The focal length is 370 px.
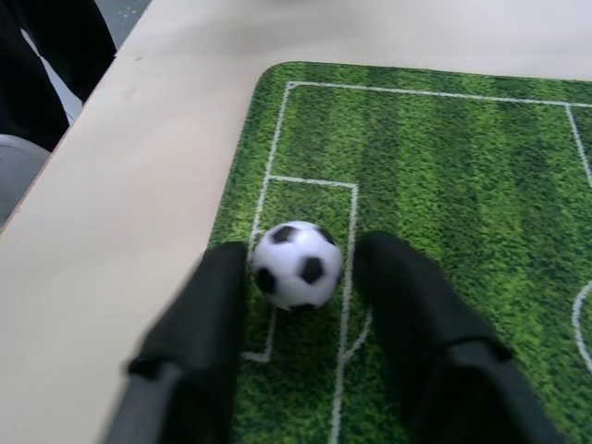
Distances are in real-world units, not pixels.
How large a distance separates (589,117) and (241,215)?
133 millimetres

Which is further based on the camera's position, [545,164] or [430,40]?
[430,40]

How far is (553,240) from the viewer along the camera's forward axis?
10.9 cm

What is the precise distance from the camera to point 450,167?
12.6cm

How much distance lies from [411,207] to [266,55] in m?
0.10

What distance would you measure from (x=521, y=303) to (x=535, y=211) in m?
0.03

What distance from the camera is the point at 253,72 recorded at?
0.16 metres

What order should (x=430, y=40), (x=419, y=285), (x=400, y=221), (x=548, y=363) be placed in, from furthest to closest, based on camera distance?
(x=430, y=40) > (x=400, y=221) > (x=548, y=363) > (x=419, y=285)

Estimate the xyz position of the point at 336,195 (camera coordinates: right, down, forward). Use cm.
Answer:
(1.5, -0.8, 12.0)

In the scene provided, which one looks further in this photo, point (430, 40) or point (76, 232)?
point (430, 40)

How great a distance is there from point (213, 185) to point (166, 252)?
0.092 ft

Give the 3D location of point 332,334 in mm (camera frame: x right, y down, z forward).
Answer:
(11, 29, 95)

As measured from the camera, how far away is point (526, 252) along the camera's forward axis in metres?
0.11

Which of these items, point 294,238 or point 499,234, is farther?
point 499,234

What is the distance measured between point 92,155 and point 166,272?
58 millimetres

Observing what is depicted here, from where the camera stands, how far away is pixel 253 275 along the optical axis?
0.09 m

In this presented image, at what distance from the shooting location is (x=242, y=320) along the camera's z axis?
8.5 centimetres

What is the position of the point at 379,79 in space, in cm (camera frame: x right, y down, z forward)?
(3.6, -5.8, 14.8)

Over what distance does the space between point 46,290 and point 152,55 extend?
11.4 cm

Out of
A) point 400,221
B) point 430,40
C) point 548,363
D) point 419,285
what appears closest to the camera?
point 419,285

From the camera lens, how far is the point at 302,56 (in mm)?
164

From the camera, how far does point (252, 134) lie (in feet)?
0.43

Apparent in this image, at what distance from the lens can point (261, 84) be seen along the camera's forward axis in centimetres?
14.7
